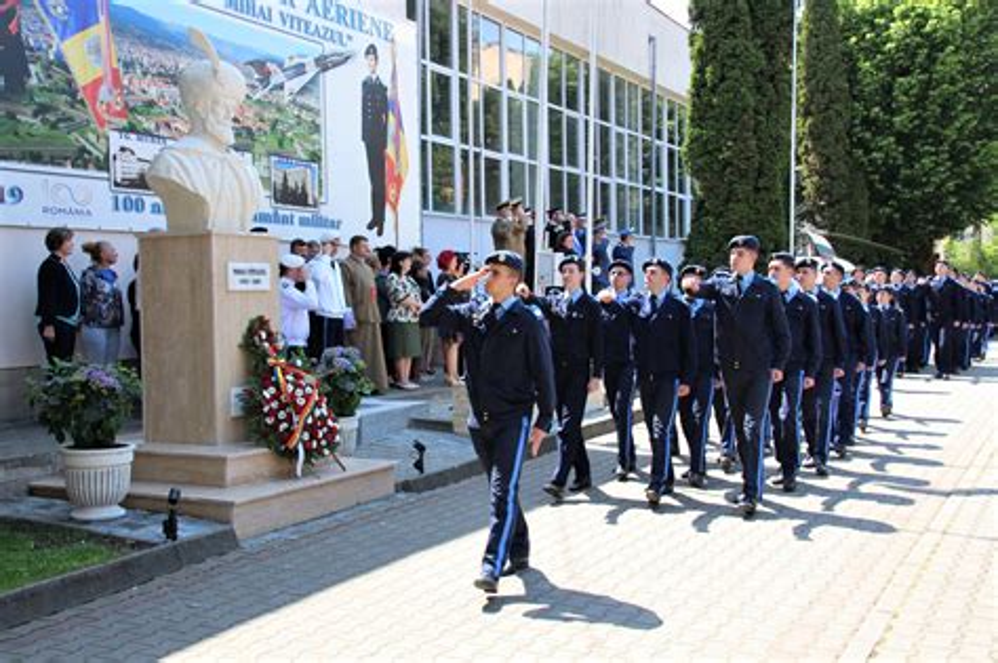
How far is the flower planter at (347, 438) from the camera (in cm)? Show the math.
Edge pixels: (348, 416), (349, 456)
Real size ≈ 35.9 cm
Size in the image = √((349 − 348)² + (456 − 416)²) = 40 px
Focal length ≈ 1020 px
Distance = focal length × real size / size in the image = 1020 × 35.9 / 40 = 915.5 cm
